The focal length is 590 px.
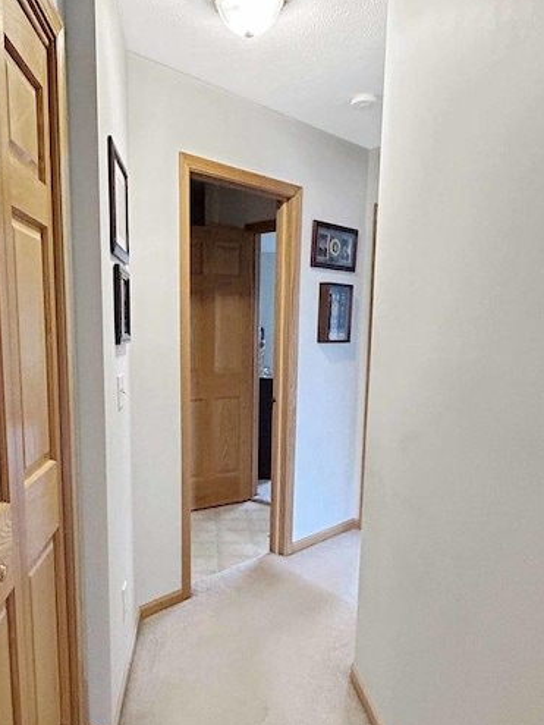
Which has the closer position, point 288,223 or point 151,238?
point 151,238

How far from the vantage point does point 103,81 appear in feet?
5.81

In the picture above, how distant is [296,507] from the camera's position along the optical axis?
3.40 meters

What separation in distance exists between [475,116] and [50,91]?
100 cm

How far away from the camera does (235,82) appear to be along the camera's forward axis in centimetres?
275

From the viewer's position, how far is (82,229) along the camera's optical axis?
1625 mm

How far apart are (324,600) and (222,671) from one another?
784 mm

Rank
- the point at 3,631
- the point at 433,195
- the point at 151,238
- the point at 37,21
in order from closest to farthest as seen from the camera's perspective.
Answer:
the point at 3,631 → the point at 37,21 → the point at 433,195 → the point at 151,238

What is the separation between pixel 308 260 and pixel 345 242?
368 mm

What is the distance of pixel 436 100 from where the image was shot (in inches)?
64.7

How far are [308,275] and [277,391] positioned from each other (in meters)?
0.66

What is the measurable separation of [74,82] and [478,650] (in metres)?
1.72

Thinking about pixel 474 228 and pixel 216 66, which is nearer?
pixel 474 228

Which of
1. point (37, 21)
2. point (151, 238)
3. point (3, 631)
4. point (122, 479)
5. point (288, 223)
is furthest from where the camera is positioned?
point (288, 223)

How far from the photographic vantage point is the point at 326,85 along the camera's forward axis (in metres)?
2.80

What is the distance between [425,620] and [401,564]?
0.72 ft

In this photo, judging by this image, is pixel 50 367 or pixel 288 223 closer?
pixel 50 367

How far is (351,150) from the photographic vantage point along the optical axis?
3.63 meters

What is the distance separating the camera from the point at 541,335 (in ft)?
3.68

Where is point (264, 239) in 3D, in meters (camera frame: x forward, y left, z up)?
(6.11, 0.10, 1.20)

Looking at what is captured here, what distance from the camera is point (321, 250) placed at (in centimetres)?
343

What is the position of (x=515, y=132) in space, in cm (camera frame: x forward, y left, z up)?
(125, -47, 44)

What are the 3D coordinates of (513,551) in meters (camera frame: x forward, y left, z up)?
(1.16, -0.47, -0.37)
